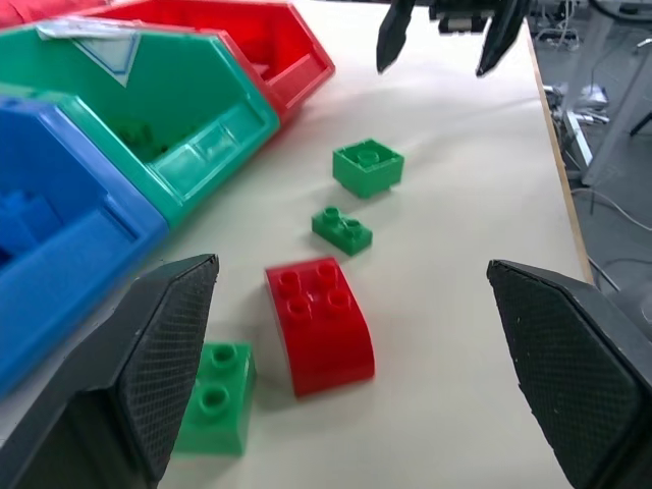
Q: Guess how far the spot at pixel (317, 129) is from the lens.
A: Maybe 31.4 cm.
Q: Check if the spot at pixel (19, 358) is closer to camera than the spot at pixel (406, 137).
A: Yes.
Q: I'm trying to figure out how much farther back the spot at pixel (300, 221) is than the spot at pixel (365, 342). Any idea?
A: 8.2 cm farther.
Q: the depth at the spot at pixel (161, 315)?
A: Around 6.9 cm.
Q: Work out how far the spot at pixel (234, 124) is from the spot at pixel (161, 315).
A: Looks like 18.1 cm.
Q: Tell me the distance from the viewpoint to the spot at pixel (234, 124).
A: That's 22.9 cm.
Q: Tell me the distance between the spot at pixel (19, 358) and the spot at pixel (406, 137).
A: I get 26.6 cm.
